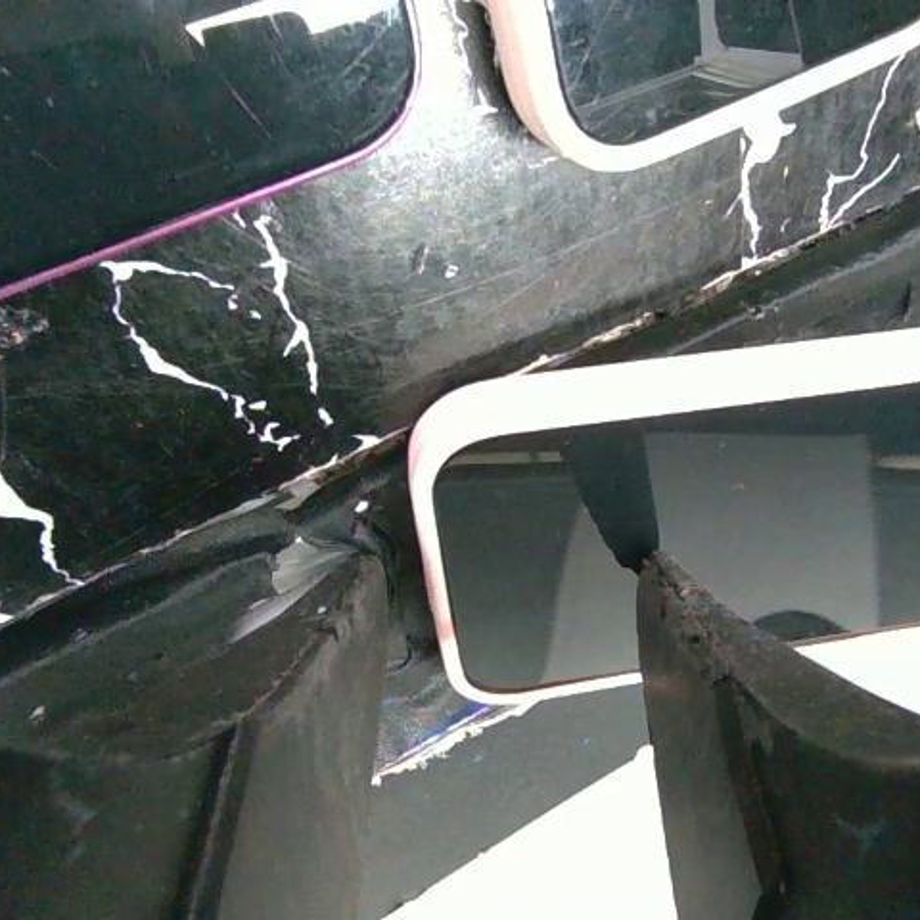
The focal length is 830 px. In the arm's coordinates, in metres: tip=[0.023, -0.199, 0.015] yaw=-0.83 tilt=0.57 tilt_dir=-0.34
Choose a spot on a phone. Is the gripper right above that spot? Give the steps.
Phone: pixel (886, 480)
Where the gripper would land: (516, 566)
Gap right in the picture ≈ 0.059 m
Gap up in the picture ≈ 0.015 m
Picture right, in the arm's axes = (cos(yaw), sin(yaw)) = (cos(-0.83), sin(-0.83)) = (0.675, -0.738)
Picture up, in the arm's axes = (-sin(yaw), cos(yaw)) = (0.738, 0.675)
Move = gap right × picture right + gap up × picture up = 0.059 × (0.675, -0.738) + 0.015 × (0.738, 0.675) = (0.051, -0.033) m
Goal = tip + move = (0.023, -0.199) + (0.051, -0.033) = (0.074, -0.232) m
Distance to move = √(0.051² + (-0.033)²) = 0.061 m
Lined up (within 0.02 m)? 0.061 ≥ 0.02, so no
